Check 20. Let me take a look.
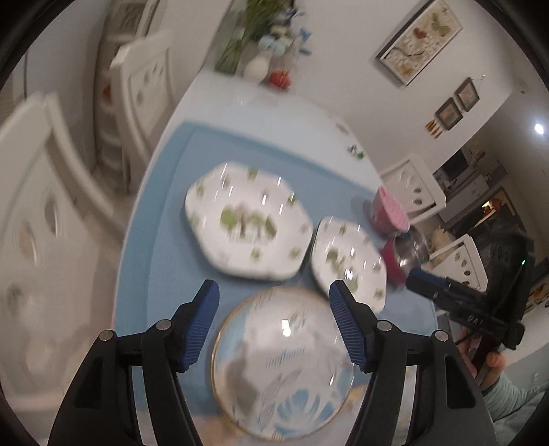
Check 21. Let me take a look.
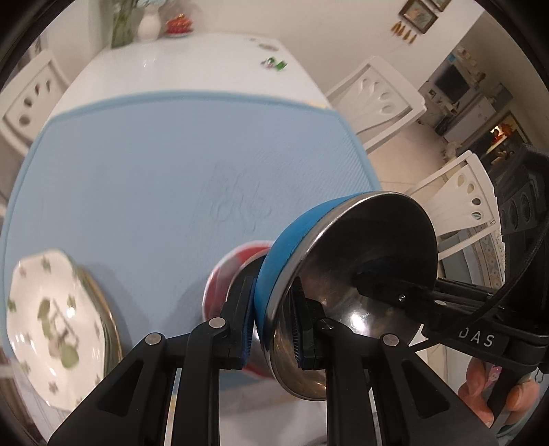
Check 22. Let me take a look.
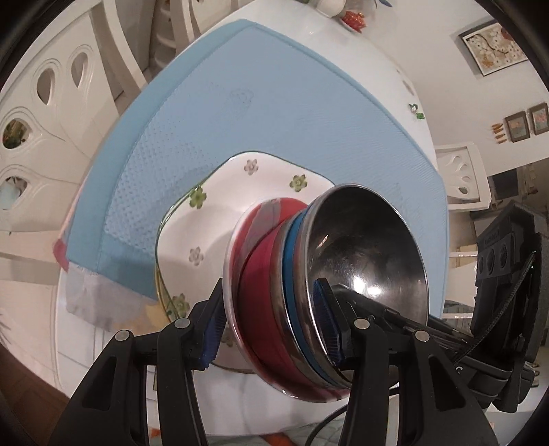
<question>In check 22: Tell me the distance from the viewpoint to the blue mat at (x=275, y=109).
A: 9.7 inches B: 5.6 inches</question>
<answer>A</answer>
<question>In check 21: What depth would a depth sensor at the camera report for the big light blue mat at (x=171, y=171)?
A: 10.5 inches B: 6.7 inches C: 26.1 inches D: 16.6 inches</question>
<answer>A</answer>
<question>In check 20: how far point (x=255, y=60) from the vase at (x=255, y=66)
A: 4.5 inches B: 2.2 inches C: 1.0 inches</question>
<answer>C</answer>
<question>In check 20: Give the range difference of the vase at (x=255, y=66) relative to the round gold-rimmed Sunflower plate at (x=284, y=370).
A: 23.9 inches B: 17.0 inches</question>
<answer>B</answer>
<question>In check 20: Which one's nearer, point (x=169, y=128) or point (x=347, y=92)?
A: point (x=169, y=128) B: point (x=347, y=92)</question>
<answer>A</answer>
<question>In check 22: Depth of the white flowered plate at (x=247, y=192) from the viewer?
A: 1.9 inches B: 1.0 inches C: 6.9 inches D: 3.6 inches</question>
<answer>C</answer>
